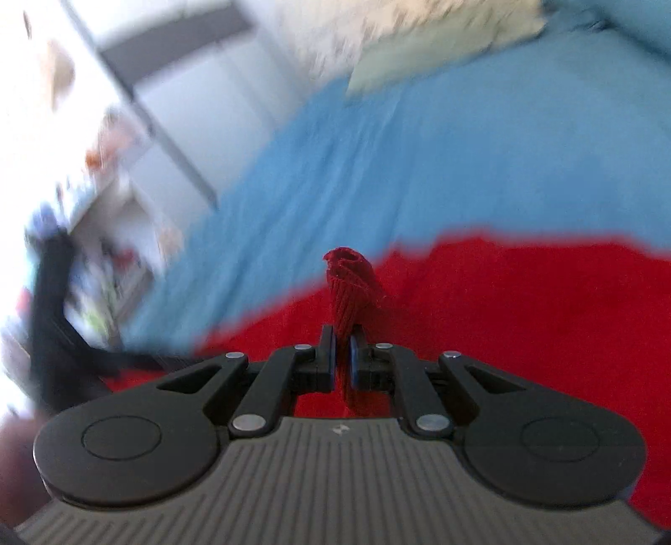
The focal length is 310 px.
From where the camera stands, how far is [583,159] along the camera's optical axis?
27.6 centimetres

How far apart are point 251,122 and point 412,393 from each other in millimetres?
1331

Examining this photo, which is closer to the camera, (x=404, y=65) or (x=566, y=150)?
(x=566, y=150)

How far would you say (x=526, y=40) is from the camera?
57.8cm

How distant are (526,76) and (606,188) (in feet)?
1.303

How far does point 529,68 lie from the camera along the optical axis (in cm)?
46.7

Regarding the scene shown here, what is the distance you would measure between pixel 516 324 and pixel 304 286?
24.2 centimetres

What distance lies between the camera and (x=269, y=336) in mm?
308

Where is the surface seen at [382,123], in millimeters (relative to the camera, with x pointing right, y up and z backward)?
(85, 327, -615)

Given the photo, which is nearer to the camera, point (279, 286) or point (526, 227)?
point (526, 227)

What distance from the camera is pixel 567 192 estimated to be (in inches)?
10.20

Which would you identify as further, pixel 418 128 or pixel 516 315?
pixel 418 128

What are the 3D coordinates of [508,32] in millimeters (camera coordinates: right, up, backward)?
(476, 698, -599)

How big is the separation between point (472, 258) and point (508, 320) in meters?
0.077

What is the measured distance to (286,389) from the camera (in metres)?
0.074

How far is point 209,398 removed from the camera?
0.214ft

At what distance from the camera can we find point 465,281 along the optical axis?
252mm

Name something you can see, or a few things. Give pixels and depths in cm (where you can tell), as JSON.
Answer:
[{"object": "red sleeve cuff", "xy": [347, 285]}, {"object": "garment", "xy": [524, 315], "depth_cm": 19.9}]
